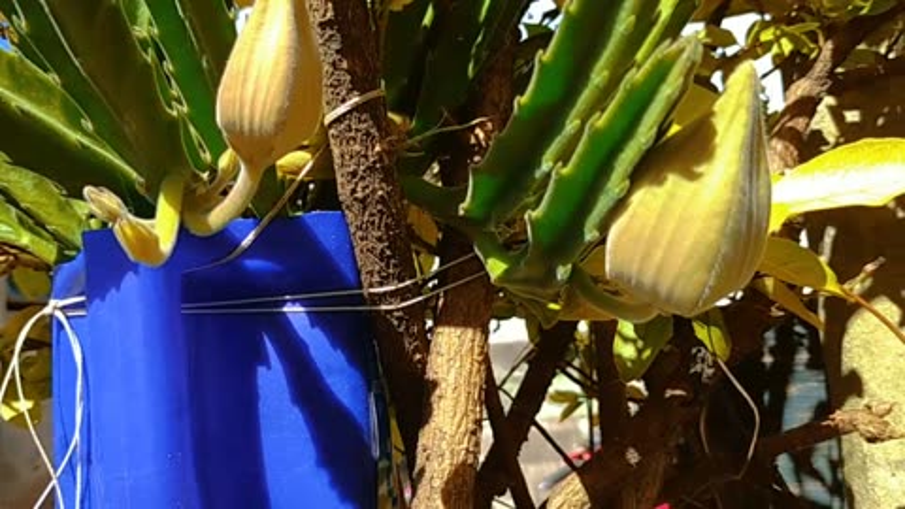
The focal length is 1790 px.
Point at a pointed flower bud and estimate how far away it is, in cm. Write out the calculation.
Pixel: (696, 208)
Endpoints: (653, 304), (756, 74)
Span in pixels = √((756 - 653)² + (304 - 74)²) = 252 px
Actual span ≈ 9.7 cm
Distance = focal length · actual span / span in pixels = 1790 · 9.7 / 252 = 68.9 cm
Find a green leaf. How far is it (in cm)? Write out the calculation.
Pixel: (798, 266)
Endpoints: (766, 249), (845, 295)
Span in pixels = √((845 - 766)² + (295 - 249)²) = 91 px
Actual span ≈ 4.3 cm
Distance = focal length · actual span / span in pixels = 1790 · 4.3 / 91 = 84.6 cm
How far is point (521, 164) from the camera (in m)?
0.765
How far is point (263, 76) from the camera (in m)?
0.692
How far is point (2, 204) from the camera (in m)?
0.893
